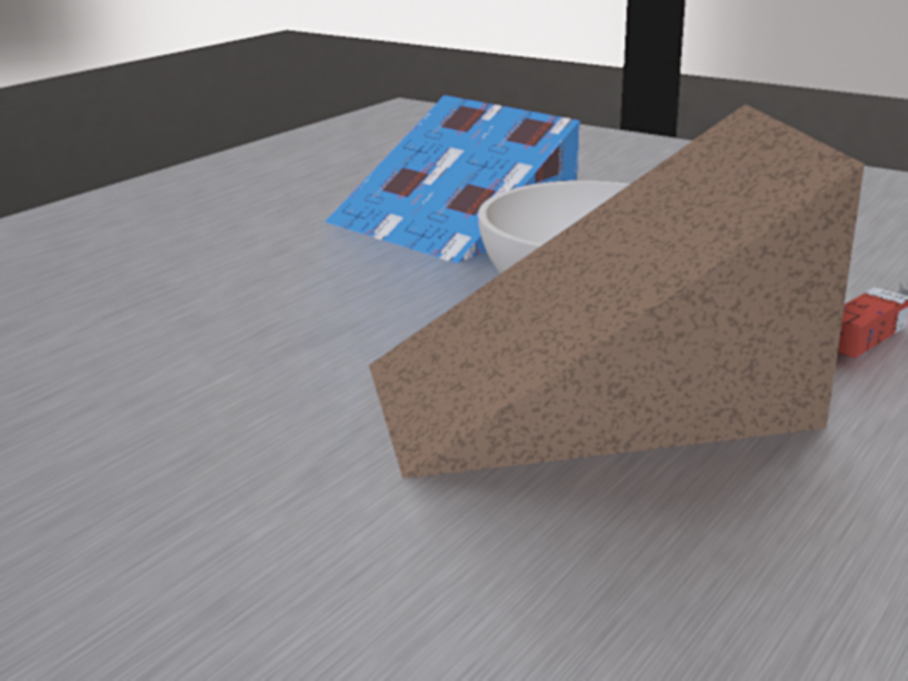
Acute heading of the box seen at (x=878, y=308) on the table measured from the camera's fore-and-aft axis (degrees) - 46 degrees
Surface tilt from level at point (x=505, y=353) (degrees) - 32 degrees
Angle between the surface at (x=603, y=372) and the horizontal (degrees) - 90 degrees
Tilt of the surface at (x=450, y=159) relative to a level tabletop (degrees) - 28 degrees
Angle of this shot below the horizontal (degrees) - 25 degrees
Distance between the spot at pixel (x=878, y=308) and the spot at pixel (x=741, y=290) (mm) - 145 millimeters
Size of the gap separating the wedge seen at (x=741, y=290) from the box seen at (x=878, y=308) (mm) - 37 millimeters
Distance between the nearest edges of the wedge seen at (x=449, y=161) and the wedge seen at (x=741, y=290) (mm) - 126 millimeters
